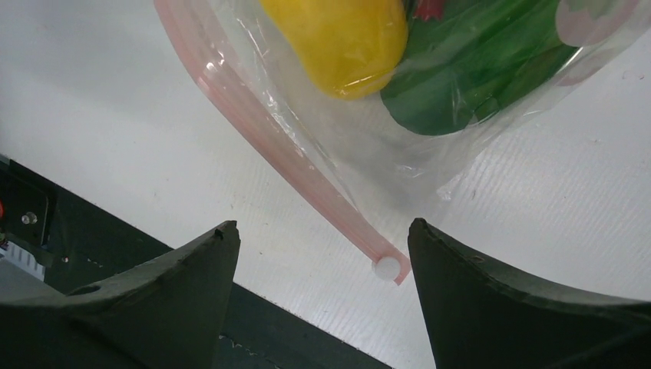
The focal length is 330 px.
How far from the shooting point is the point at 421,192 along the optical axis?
25.2 cm

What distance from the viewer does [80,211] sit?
1.121ft

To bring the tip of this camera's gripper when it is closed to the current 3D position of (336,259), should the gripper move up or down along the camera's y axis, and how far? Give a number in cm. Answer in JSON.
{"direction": "down", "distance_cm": 4.7}

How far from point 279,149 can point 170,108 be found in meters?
0.105

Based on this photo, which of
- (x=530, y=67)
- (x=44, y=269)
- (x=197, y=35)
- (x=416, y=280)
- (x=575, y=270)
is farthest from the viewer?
(x=44, y=269)

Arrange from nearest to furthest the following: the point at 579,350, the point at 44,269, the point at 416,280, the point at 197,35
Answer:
the point at 579,350
the point at 416,280
the point at 197,35
the point at 44,269

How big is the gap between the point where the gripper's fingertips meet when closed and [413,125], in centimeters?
10.7

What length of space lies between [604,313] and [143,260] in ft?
1.198

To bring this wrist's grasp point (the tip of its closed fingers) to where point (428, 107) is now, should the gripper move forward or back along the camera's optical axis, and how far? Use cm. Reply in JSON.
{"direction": "forward", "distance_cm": 5.7}

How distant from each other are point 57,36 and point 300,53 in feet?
0.845

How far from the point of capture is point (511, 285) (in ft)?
0.246

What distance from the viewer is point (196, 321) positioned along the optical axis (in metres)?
0.100

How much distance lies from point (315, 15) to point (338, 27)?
0.013 metres

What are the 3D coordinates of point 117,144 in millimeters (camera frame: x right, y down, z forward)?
(-193, -36, 311)

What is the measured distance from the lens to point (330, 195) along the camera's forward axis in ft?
0.881

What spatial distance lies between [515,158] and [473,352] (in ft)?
0.609

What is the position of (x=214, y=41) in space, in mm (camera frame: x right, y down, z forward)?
(-86, -113, 265)

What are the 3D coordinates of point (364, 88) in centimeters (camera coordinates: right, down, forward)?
(2.4, -5.6, 19.7)

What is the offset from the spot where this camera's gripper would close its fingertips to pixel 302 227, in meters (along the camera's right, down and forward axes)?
(-0.016, 0.019, 0.133)

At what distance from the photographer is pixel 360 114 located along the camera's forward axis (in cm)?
25.1

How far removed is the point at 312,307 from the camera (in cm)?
29.7

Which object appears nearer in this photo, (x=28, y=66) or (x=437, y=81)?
(x=437, y=81)

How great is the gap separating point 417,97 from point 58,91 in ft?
1.078

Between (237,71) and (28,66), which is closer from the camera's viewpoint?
(237,71)

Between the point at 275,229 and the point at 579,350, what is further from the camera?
the point at 275,229

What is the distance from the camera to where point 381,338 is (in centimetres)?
28.8

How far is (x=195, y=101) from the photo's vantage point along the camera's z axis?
11.08 inches
